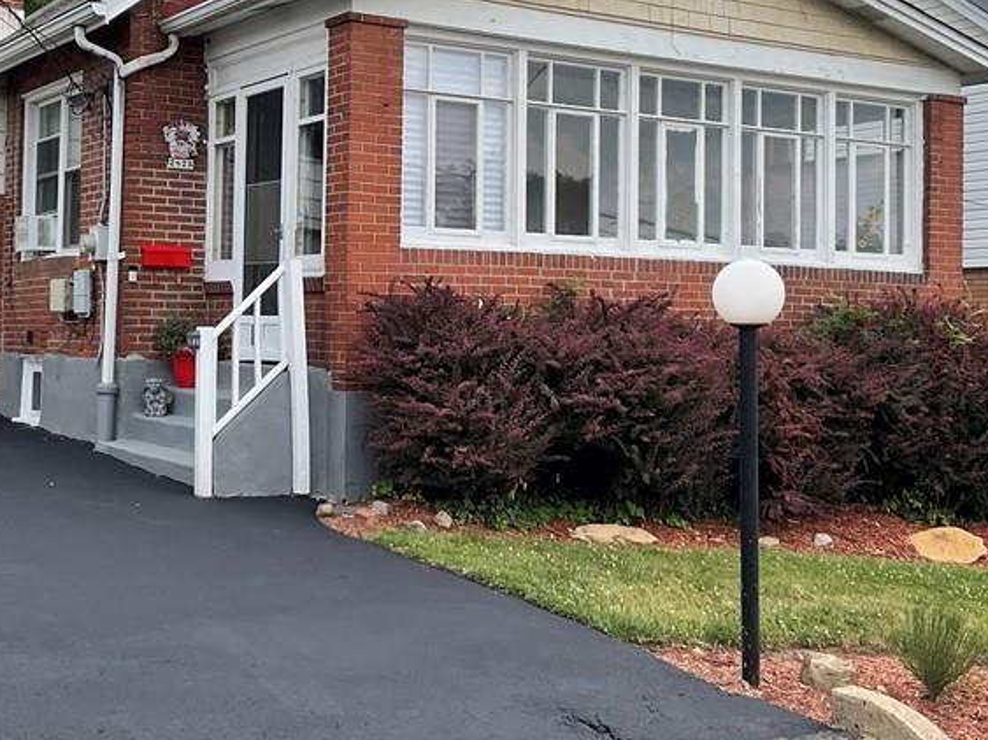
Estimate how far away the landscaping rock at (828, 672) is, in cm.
582.8
